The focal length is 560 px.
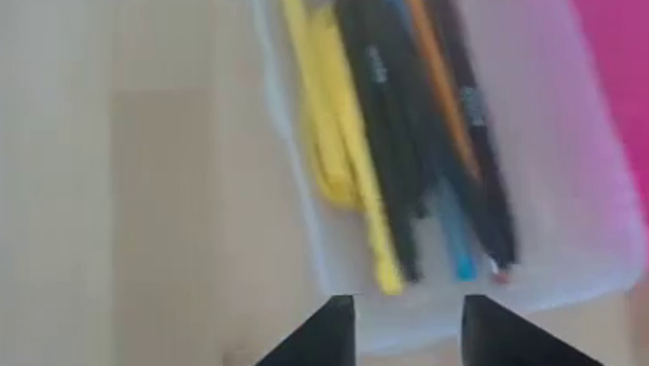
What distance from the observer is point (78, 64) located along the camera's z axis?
0.885ft

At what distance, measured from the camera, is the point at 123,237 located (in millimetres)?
253

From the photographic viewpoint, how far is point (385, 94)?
26.0cm

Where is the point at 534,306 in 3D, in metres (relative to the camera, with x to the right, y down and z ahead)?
(0.096, 0.057, 0.251)

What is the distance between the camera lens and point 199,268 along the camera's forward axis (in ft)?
0.824

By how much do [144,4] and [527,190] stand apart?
20.1 centimetres

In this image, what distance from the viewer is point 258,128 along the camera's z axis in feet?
0.871

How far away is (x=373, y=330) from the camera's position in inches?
9.73

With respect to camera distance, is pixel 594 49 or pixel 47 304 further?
pixel 594 49

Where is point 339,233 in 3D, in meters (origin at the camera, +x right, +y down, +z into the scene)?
(0.007, 0.023, 0.256)

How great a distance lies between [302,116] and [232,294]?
88 mm

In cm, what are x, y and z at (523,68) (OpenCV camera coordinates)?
(9.7, -5.5, 27.6)

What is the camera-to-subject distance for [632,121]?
0.270 metres

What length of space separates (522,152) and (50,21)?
9.04 inches

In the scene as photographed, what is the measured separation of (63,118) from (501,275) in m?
0.213

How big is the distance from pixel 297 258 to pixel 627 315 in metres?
0.156

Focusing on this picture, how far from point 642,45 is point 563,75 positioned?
44 mm

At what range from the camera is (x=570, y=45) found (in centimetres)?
27.8

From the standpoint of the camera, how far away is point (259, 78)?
0.271 m
